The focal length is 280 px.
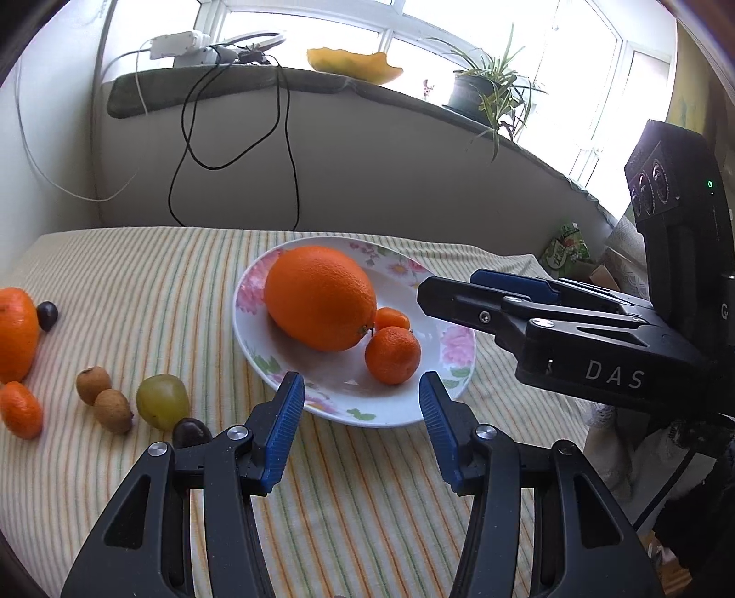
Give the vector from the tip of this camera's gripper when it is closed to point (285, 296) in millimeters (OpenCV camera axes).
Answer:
(-43, -40, 28)

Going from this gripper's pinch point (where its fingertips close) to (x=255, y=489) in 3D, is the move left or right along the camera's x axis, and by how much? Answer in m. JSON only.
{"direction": "left", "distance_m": 0.029}

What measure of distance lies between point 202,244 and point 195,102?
27.1cm

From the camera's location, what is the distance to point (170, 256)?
0.722ft

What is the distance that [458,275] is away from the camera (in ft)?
1.08

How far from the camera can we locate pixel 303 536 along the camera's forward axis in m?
0.10

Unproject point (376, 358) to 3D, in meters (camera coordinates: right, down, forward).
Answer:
(0.009, 0.032, 0.172)

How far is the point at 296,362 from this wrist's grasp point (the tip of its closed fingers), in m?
0.06

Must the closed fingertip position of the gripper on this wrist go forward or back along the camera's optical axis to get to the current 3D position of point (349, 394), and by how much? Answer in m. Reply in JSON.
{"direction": "forward", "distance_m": 0.032}

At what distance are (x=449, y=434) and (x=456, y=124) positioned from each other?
0.55 meters

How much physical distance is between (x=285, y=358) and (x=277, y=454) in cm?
9.2

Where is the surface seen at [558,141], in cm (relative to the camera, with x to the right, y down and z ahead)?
(126.3, -105.0, 125.3)

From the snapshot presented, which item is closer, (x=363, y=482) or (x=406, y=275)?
(x=363, y=482)

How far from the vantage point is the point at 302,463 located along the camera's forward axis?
0.14 metres

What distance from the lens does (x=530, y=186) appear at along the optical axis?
57.4 centimetres

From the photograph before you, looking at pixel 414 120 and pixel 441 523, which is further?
pixel 414 120

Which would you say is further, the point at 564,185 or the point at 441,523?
the point at 564,185

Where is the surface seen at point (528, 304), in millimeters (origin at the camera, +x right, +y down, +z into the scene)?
(60, 0, 90)

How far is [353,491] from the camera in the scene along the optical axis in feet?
0.43

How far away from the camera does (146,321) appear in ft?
0.55

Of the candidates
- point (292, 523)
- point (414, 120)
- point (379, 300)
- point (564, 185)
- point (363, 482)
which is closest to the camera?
point (292, 523)

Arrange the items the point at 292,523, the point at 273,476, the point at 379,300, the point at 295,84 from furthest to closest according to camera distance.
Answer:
the point at 295,84, the point at 379,300, the point at 292,523, the point at 273,476

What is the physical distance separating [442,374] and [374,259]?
0.410 ft

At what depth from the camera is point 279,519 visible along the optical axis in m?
0.11

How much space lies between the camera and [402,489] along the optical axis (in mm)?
136

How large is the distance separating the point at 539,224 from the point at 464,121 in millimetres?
414

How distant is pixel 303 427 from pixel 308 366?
0.04 m
